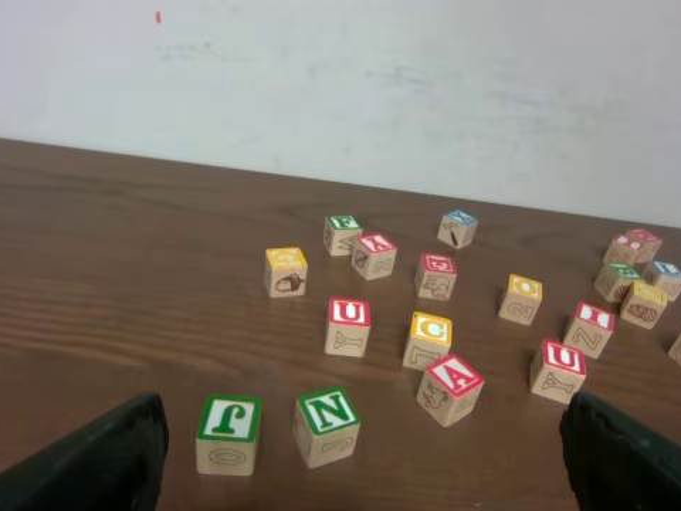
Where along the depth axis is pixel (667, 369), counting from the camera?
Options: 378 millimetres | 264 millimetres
378 millimetres
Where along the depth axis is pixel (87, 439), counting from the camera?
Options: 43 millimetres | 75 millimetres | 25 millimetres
75 millimetres
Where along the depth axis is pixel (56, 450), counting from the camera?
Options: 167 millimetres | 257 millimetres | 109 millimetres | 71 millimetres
71 millimetres
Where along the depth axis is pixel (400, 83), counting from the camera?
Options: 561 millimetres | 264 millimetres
561 millimetres
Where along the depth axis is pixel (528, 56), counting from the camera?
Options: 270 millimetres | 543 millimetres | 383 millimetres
543 millimetres
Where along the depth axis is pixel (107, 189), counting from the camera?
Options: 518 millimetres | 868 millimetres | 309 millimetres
518 millimetres
